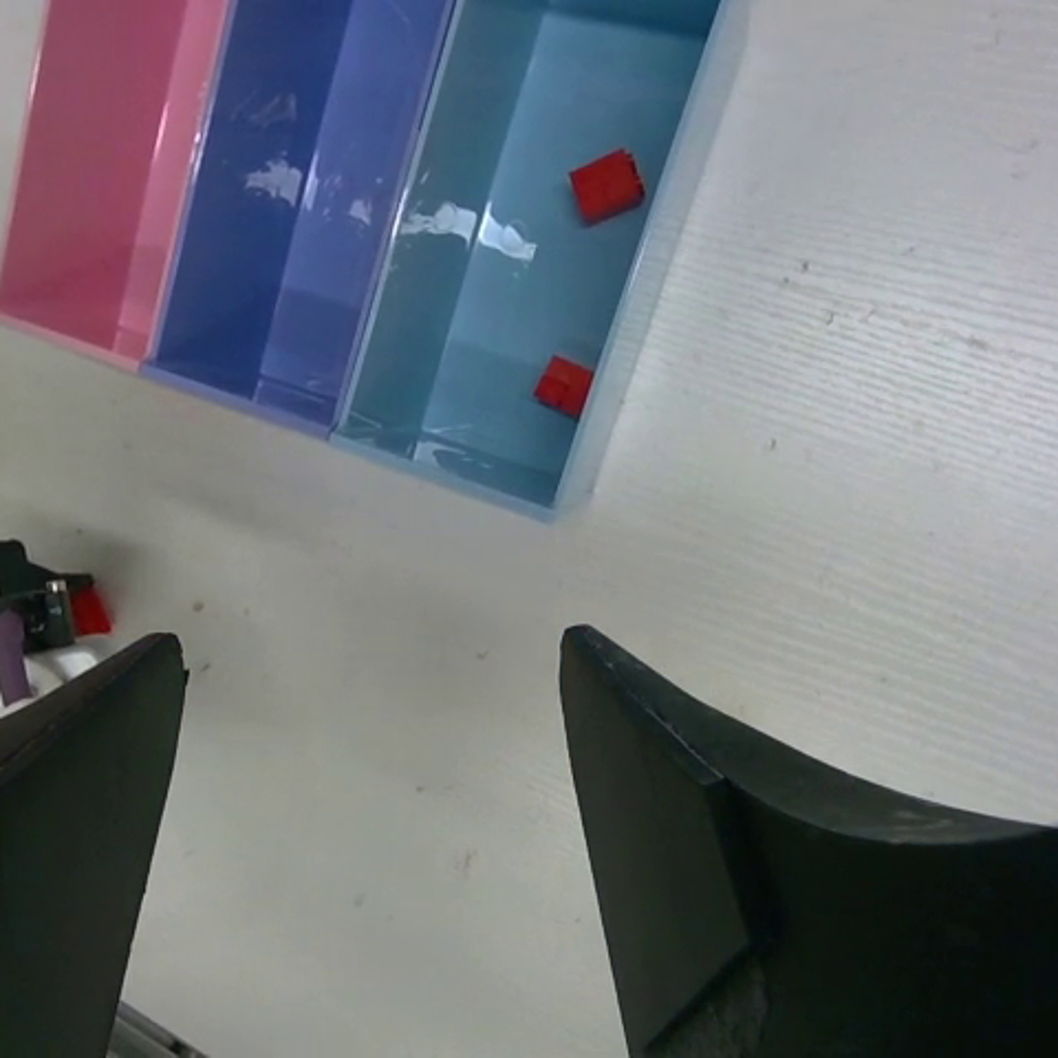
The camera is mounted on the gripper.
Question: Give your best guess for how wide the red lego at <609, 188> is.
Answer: 0.8 inches

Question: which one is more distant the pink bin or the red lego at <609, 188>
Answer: The pink bin

